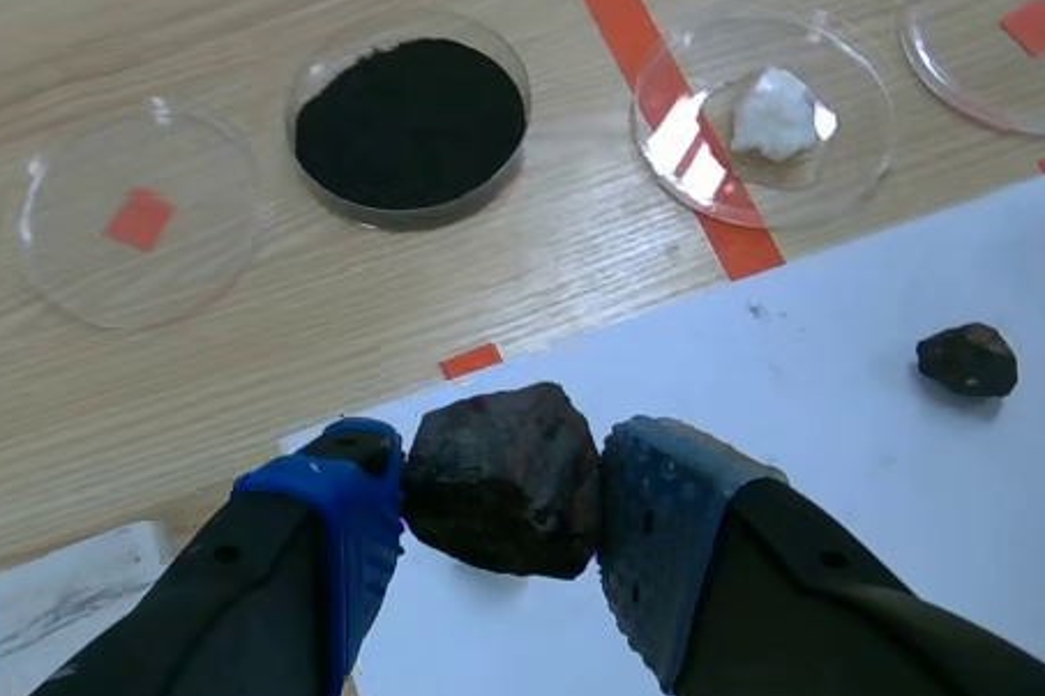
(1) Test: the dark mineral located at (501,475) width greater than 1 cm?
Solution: yes
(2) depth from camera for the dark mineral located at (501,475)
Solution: 12.8 cm
